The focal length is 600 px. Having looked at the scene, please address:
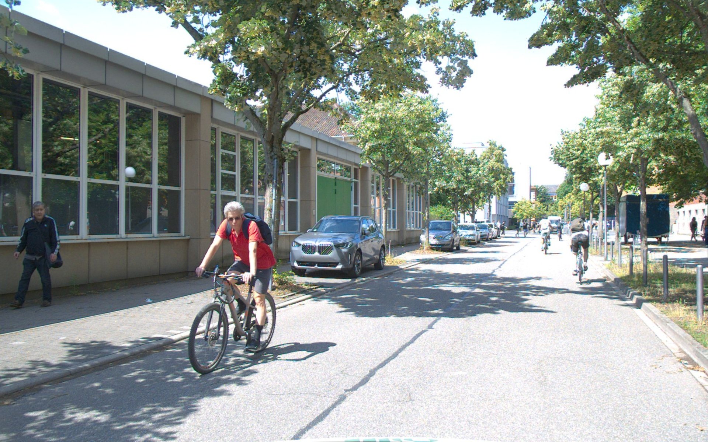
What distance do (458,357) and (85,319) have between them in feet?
18.7

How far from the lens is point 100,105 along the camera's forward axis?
14366mm

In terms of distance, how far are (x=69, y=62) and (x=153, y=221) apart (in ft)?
14.4

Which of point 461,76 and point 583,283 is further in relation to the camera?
point 583,283

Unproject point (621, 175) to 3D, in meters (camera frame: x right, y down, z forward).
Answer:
(11.88, -1.81, 26.99)

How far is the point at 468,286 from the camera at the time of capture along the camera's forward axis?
46.3 feet

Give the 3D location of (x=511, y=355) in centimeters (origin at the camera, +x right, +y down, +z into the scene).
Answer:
(178, 154, 698)

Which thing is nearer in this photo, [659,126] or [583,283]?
[583,283]

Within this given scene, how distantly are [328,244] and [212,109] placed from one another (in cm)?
472

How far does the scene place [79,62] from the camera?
11.6 m

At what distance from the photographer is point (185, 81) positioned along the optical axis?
14.8 metres

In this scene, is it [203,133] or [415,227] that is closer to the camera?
[203,133]

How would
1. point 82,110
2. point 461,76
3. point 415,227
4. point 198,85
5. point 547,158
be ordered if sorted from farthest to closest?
point 415,227, point 547,158, point 198,85, point 82,110, point 461,76

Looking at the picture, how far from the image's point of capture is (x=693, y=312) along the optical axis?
9.37m

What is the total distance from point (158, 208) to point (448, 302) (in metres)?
7.65

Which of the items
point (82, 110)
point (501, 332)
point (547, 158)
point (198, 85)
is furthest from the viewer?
point (547, 158)

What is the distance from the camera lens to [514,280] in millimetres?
15758

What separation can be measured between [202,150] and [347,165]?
13.3m

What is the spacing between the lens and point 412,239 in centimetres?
4145

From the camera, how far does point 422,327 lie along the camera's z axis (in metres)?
8.62

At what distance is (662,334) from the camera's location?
8.30 m

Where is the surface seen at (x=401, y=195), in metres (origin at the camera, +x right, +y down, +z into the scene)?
(2.66, -1.31, 37.60)

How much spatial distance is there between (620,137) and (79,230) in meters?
15.2
